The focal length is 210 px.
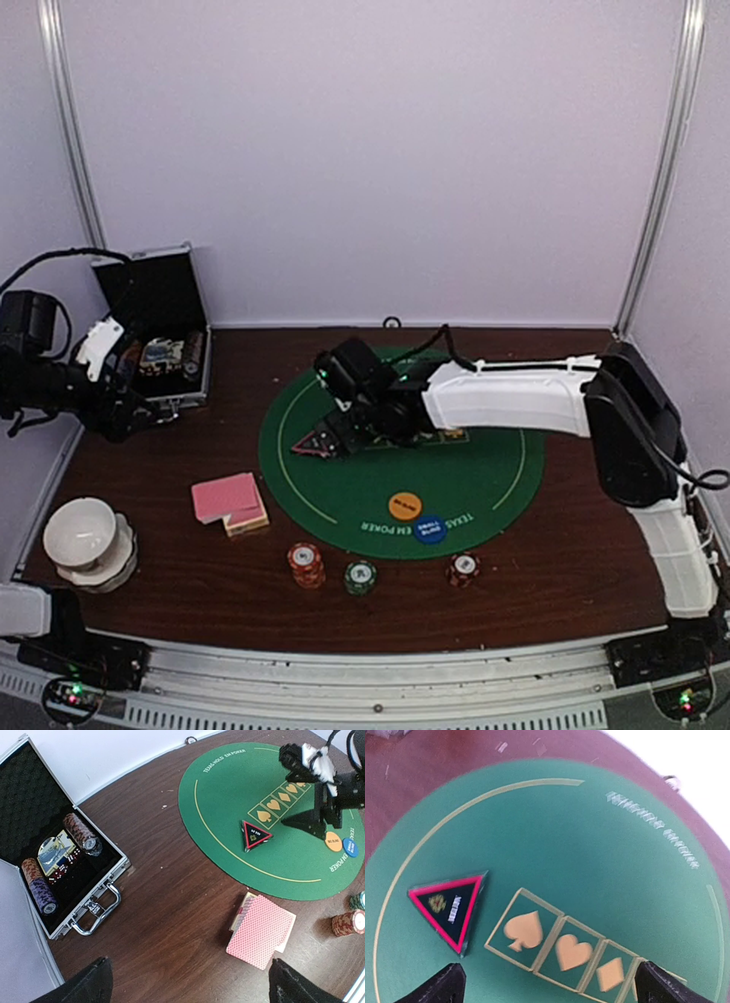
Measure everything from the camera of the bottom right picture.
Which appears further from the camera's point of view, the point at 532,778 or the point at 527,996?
the point at 532,778

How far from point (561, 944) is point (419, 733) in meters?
0.30

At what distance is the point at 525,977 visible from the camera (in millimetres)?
150

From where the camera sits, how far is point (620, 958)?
0.17 m

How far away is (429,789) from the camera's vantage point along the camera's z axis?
0.18 metres

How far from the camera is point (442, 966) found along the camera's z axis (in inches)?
5.31

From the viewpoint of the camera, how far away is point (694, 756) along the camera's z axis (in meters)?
0.26

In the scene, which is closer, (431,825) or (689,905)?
(431,825)

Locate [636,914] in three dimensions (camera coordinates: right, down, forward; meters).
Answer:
(0.090, 0.049, 0.195)

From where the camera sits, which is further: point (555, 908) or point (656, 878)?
point (656, 878)

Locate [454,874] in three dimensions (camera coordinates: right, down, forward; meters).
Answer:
(-0.076, 0.006, 0.161)

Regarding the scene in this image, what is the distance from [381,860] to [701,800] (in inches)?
19.10

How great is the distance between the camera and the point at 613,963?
0.17 metres

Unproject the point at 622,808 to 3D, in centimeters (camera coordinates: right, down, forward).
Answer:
(9.1, -7.0, 23.6)

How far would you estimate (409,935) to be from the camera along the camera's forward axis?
0.13 meters

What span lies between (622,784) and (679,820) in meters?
0.11

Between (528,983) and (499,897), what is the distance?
7.4cm

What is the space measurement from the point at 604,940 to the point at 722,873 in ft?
0.91

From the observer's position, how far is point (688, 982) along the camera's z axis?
188 mm

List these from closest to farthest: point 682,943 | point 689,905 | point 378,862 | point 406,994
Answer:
point 406,994 → point 378,862 → point 682,943 → point 689,905

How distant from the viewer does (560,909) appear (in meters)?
0.18

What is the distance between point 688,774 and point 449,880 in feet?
1.32

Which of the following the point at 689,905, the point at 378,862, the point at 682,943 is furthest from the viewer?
the point at 689,905
